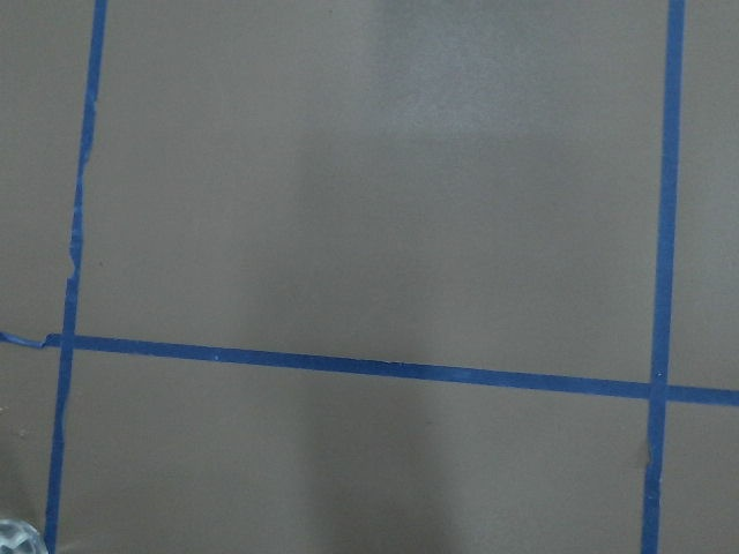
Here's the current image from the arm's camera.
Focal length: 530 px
1. Report the depth value at the surface at (x=196, y=384). Measure in mm. No need to be exact. Tell me briefly.
The surface at (x=196, y=384) sits about 371 mm away.
2. For this image, is the surface at (x=562, y=319) less than 600 mm away from the camera? (yes/no)
Yes
3. Need depth of the surface at (x=17, y=398) from the camera. Measure in mm. No need to be exact. Tell me briefly.
Around 388 mm.
4. At what distance from the camera does the surface at (x=412, y=137) appear, in mm? No need to be exact. Tell me briefly.
About 359 mm from the camera.
5. Let me know the depth of the surface at (x=544, y=331). Measure in mm. No need to be exact. Tell me briefly.
I'd estimate 343 mm.
6. What depth does the camera see the surface at (x=316, y=299) at, in mm? No need to be exact. Tell me briefly.
Maybe 363 mm.
7. Could you work out the distance between the surface at (x=316, y=299) and the surface at (x=17, y=398), in mm? No need to be exact. Tell me briefly.
About 234 mm.
8. depth of the surface at (x=719, y=51)
Measure in mm. No need to be exact. Tell me briefly.
Roughly 336 mm.
